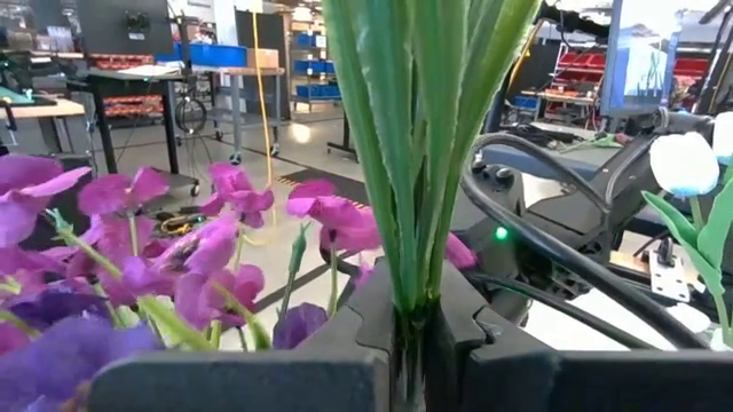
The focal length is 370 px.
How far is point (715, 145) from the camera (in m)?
0.315
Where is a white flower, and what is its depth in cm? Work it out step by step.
Pixel: (683, 160)
Edges: (678, 135), (690, 196)
Size in pixels = sqrt((690 - 678)^2 + (196 - 135)^2) = 62 px
Actual size: about 4.5 cm
Distance from the camera = focal length * actual size / size in pixels = 370 * 4.5 / 62 = 26.9 cm
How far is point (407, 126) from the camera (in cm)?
6.9
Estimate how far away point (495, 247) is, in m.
0.234
